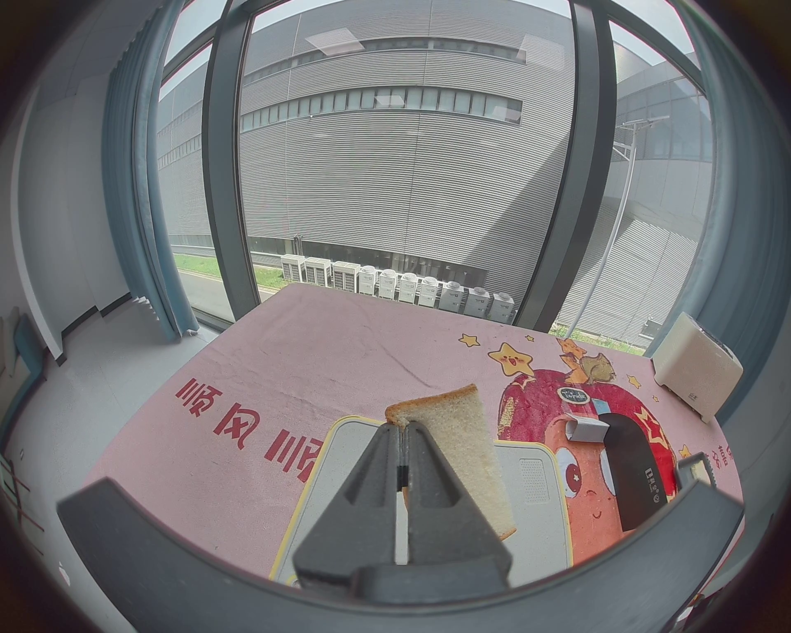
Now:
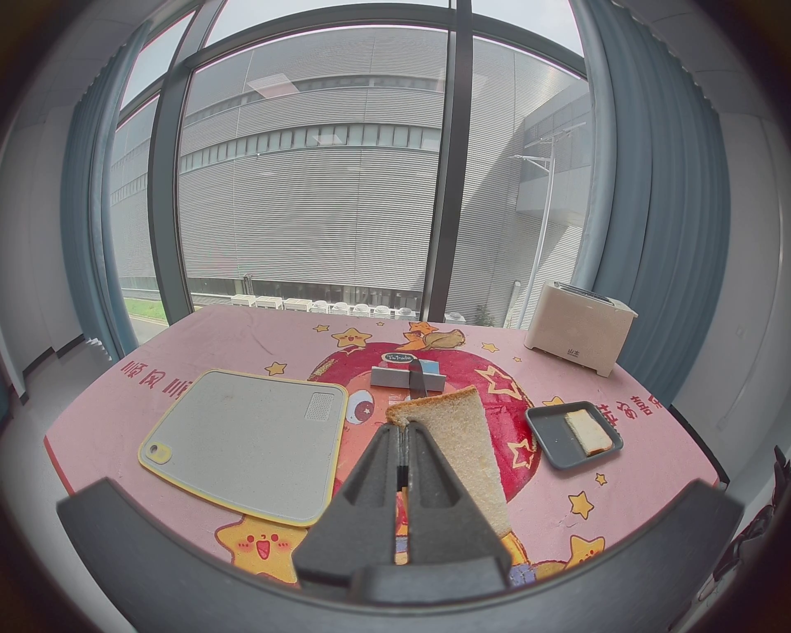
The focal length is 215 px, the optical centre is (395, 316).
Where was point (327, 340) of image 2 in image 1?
[486, 362]
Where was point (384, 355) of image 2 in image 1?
[560, 391]
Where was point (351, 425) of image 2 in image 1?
[569, 501]
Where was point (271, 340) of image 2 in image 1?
[414, 358]
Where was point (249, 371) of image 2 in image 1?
hidden
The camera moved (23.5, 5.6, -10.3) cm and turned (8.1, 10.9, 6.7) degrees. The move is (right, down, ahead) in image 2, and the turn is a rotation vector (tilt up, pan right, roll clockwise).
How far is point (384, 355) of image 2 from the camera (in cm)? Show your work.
In image 1: (560, 391)
Lens distortion: too large to triangulate
Depth ≈ 40.5 cm
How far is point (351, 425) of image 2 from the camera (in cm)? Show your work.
In image 1: (569, 501)
Lens distortion: too large to triangulate
Depth ≈ 25.1 cm
